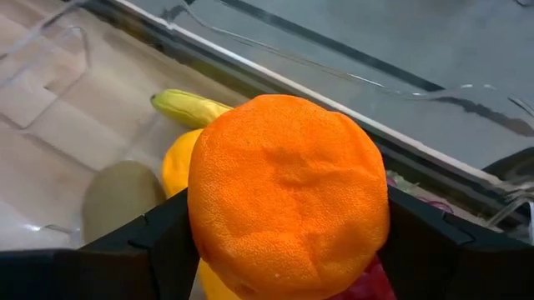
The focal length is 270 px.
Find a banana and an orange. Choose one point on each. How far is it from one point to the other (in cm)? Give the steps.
Banana: pixel (182, 105), depth ~ 21.0 cm
Orange: pixel (288, 197), depth ~ 8.1 cm
Offset in the image plane ~ 8.5 cm
Depth offset = 21.0 - 8.1 = 12.9 cm
Straight-line distance = sqrt(offset in the image plane**2 + depth offset**2) = sqrt(8.5**2 + 12.9**2) = 15.4 cm
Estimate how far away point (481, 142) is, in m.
0.233
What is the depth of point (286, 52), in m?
0.282
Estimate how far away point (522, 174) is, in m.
0.213
